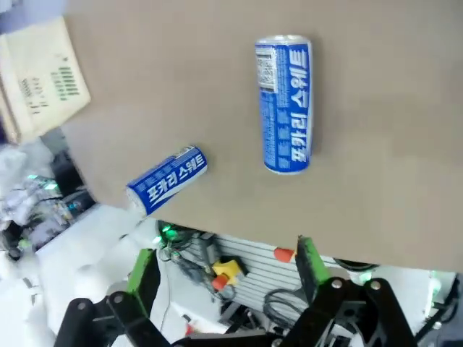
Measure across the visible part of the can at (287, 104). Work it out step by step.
True size ≈ 5.0 cm
Edges: (259, 106), (311, 103)
Size in pixels = sqrt((311 - 259)^2 + (106 - 103)^2) = 52 px
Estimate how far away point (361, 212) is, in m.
0.285
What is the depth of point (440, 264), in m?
0.241
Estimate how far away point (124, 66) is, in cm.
41.4
